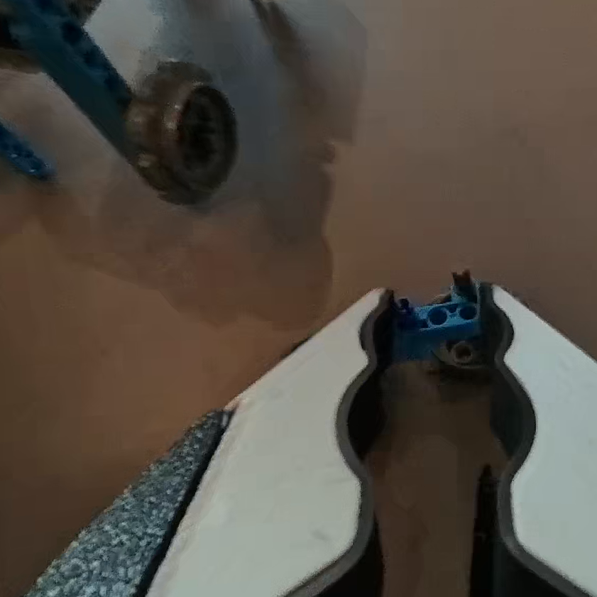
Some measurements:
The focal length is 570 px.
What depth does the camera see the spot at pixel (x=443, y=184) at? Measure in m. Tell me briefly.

0.20 meters.

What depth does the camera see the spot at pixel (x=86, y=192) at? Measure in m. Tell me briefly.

0.25 meters.

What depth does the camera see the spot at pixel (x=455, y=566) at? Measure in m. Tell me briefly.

0.16 meters.

